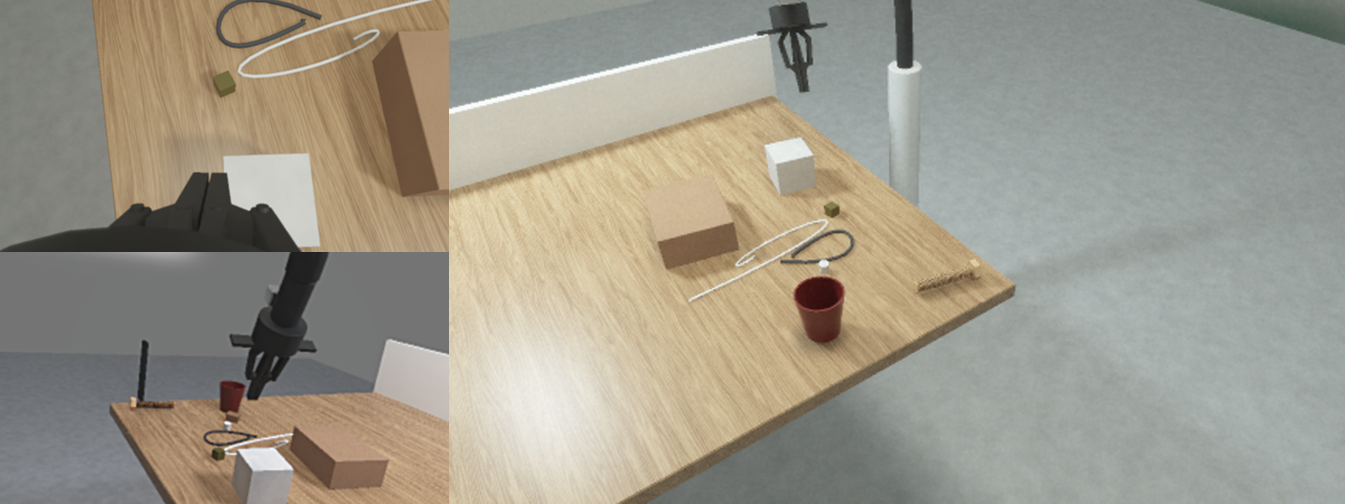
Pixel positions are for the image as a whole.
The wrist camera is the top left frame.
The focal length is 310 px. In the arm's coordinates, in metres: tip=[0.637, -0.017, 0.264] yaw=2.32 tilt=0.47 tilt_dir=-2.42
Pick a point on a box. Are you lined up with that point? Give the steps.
Box: at (277, 189)
Spot straight below the gripper: (218, 209)
Gap right in the picture ≈ 0.052 m
Gap up in the picture ≈ 0.010 m
Picture right, in the arm's axes = (cos(yaw), sin(yaw)) = (cos(2.32), sin(2.32)) = (-0.681, 0.732)
Picture up, in the arm's axes = (-sin(yaw), cos(yaw)) = (-0.732, -0.681)
Move = gap right × picture right + gap up × picture up = 0.052 × (-0.681, 0.732) + 0.010 × (-0.732, -0.681) = (-0.043, 0.031) m
New position = tip + move = (0.637, -0.017) + (-0.043, 0.031) = (0.594, 0.014) m
Length of the move = √((-0.043)² + 0.031²) = 0.053 m
Lined up (within 0.02 m)? 0.053 ≥ 0.02, so no
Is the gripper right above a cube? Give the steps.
Cube: at (224, 84)
Spot straight below the gripper: (218, 209)
Gap right in the picture ≈ 0.006 m
Gap up in the picture ≈ 0.138 m
Picture right, in the arm's axes = (cos(yaw), sin(yaw)) = (cos(2.32), sin(2.32)) = (-0.681, 0.732)
Picture up, in the arm's axes = (-sin(yaw), cos(yaw)) = (-0.732, -0.681)
Move = gap right × picture right + gap up × picture up = 0.006 × (-0.681, 0.732) + 0.138 × (-0.732, -0.681) = (-0.105, -0.090) m
New position = tip + move = (0.637, -0.017) + (-0.105, -0.090) = (0.532, -0.107) m
Length of the move = √((-0.105)² + (-0.090)²) = 0.138 m
Lined up (within 0.02 m)? 0.138 ≥ 0.02, so no
